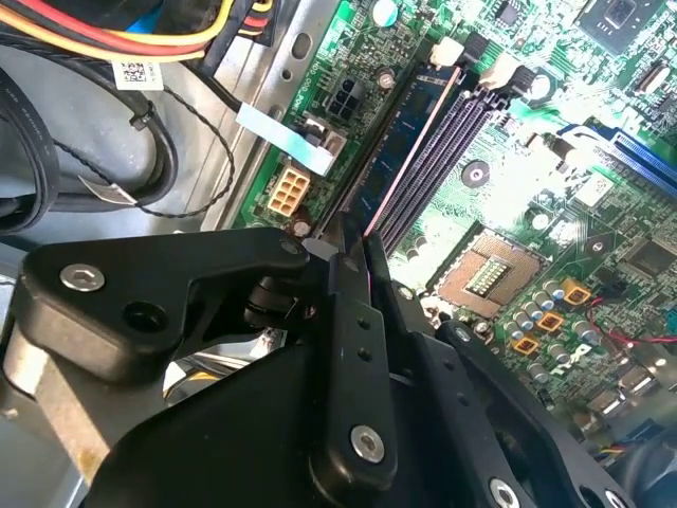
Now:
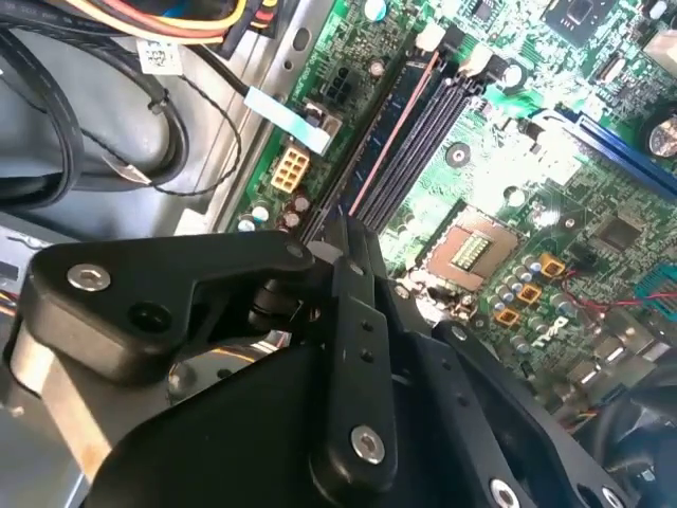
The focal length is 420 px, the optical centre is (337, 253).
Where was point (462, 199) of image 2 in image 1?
[479, 221]
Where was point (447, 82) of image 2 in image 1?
[466, 94]
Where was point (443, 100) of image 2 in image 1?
[461, 114]
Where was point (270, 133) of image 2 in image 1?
[266, 152]
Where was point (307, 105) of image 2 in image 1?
[307, 120]
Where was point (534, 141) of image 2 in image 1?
[562, 159]
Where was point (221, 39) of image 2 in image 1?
[202, 54]
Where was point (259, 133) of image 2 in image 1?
[254, 152]
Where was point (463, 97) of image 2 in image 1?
[484, 112]
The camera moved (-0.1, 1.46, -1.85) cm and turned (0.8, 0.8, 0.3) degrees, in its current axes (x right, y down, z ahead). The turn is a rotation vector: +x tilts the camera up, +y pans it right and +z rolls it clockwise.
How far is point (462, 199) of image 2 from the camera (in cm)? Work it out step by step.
In image 1: (479, 221)
Lens distortion: small
Without the rotation = (479, 221) rotated by (-0.8, -0.8, -0.3) degrees = (472, 226)
Parallax in y = 226 - 199 = 27 px
Pixels from centre = 226 - 253 = -27 px
Depth = (focal length · move down - pixels from centre · move ahead) / parallax = (420 · 1.46 - (-27) · (-1.85)) / 27 = (613.2 - 49.95) / 27 = 563.25 / 27 = 20.9 cm
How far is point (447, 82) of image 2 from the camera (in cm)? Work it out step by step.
In image 1: (466, 94)
Lens distortion: small
Without the rotation = (466, 94) rotated by (-0.8, -0.8, -0.3) degrees = (458, 101)
Parallax in y = 101 - 82 = 19 px
Pixels from centre = 101 - 253 = -152 px
Depth = (focal length · move down - pixels from centre · move ahead) / parallax = (420 · 1.46 - (-152) · (-1.85)) / 19 = (613.2 - 281.2) / 19 = 332 / 19 = 17.5 cm
